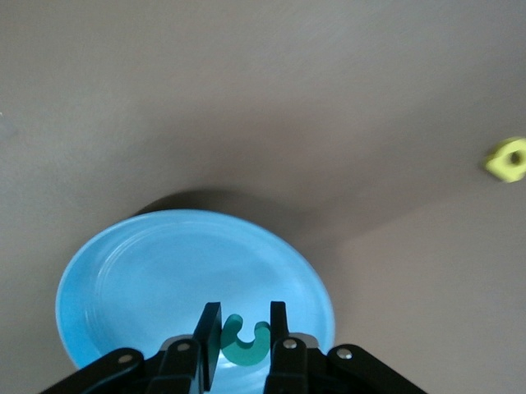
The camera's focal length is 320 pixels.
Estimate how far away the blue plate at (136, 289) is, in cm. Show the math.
Physical size: about 17.7 cm
Edges: (58, 293), (317, 276)
Size in the image = sqrt((317 - 58)^2 + (293 - 276)^2) = 260 px
Depth = focal length * physical size / size in the image = 320 * 17.7 / 260 = 21.8 cm
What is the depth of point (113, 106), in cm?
19.6
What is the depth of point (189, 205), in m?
0.221
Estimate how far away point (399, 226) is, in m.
0.227
